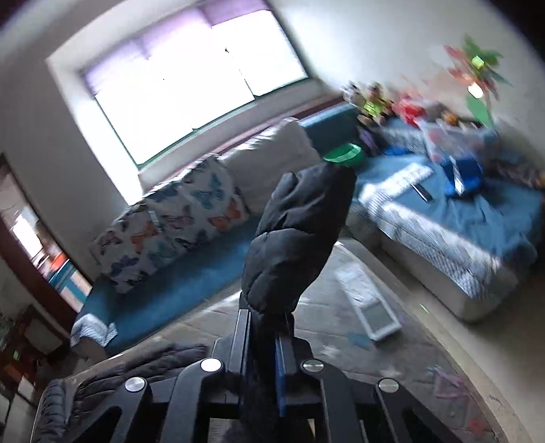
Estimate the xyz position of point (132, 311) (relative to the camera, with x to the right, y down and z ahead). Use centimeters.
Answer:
(-88.9, 55.3, 130.4)

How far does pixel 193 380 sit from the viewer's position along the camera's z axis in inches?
2.48

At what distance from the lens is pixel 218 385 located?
0.216 feet

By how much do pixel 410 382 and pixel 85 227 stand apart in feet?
6.809

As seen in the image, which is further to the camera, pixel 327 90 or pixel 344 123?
pixel 327 90

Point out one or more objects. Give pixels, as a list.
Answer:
- window (194,75)

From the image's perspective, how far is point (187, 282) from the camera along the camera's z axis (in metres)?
1.293

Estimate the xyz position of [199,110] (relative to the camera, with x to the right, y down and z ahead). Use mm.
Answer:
(-661, -1049, 2073)

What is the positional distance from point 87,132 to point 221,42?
144.6 cm

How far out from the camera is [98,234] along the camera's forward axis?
1563mm

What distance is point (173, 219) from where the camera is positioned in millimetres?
1489

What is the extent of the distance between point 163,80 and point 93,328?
212.0cm

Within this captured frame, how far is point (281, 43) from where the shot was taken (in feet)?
6.544

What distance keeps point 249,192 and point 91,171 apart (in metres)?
1.201

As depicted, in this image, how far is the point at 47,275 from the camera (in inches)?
76.17

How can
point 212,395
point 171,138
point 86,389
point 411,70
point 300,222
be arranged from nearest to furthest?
point 212,395, point 300,222, point 86,389, point 411,70, point 171,138

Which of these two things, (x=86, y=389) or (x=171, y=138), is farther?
(x=171, y=138)

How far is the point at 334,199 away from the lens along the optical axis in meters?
0.110
